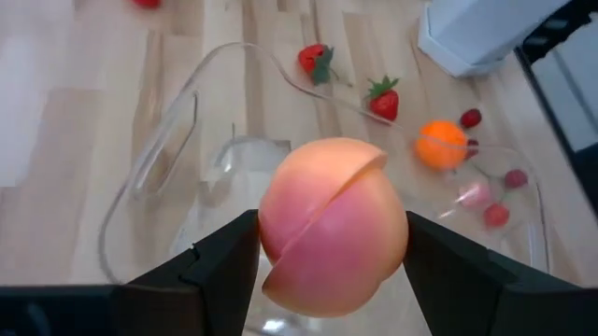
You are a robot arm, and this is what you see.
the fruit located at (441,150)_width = 0.05 metres
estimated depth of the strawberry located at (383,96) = 0.33 metres
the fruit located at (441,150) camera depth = 0.31 metres
